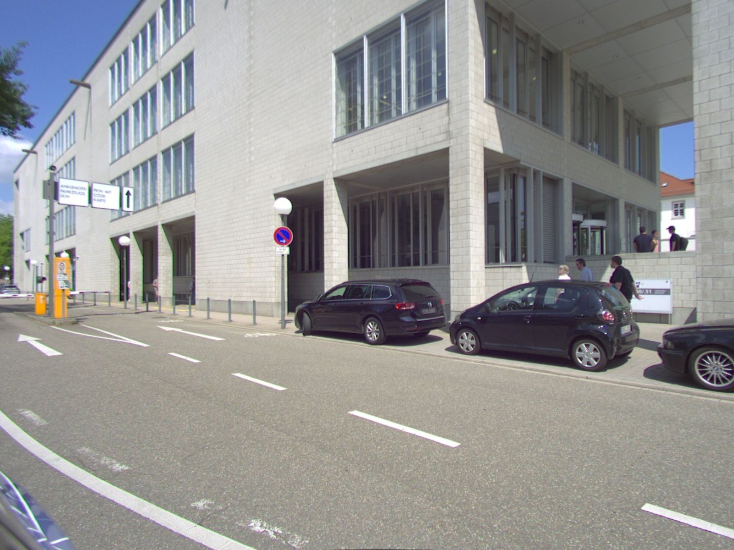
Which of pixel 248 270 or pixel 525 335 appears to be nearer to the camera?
pixel 525 335

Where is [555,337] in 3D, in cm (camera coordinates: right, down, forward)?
(322, 103, 767)

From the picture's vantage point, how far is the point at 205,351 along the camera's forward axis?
1035cm

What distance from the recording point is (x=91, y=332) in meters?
14.6

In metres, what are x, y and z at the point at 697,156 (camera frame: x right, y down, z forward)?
(5.83, -2.03, 7.83)

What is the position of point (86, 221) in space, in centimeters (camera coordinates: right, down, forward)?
(-2406, -446, 4036)

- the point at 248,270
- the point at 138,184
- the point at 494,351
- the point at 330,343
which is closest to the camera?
the point at 494,351

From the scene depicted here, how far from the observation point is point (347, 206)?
1582cm

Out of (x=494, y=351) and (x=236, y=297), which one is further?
(x=236, y=297)

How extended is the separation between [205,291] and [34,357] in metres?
13.4

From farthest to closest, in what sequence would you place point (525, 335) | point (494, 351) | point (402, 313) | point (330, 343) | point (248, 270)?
point (248, 270) → point (330, 343) → point (402, 313) → point (494, 351) → point (525, 335)

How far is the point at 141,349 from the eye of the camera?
1055 cm

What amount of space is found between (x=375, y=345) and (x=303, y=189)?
27.3 ft

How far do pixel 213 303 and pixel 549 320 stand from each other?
17674 millimetres

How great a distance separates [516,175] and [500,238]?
207cm

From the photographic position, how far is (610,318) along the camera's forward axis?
7.08m

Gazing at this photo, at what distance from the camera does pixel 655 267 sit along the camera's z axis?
1315 centimetres

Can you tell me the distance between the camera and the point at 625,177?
19234 millimetres

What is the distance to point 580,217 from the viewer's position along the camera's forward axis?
16327mm

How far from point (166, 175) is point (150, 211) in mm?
2648

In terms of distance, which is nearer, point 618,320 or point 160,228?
point 618,320

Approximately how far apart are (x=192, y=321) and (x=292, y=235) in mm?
6997

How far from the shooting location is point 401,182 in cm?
1573
